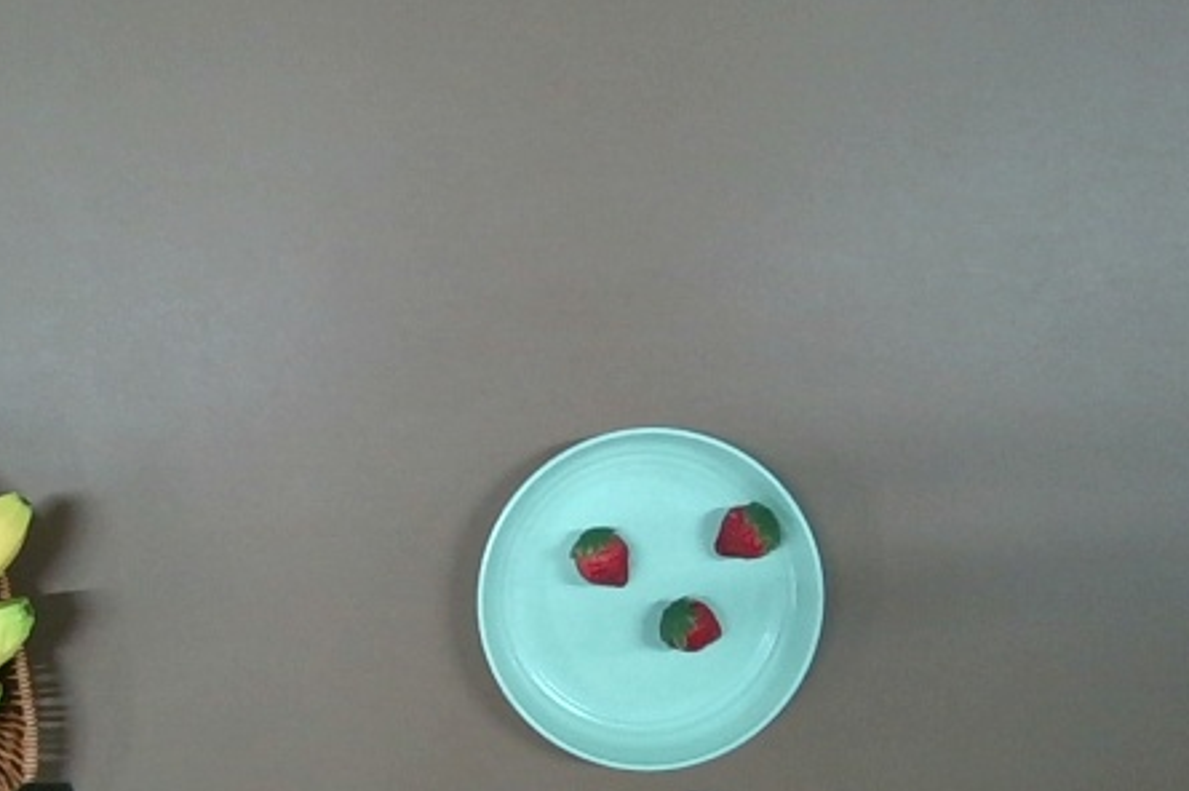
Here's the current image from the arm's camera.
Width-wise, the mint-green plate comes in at 0.20 metres.
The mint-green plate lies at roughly 0.62 metres from the camera.
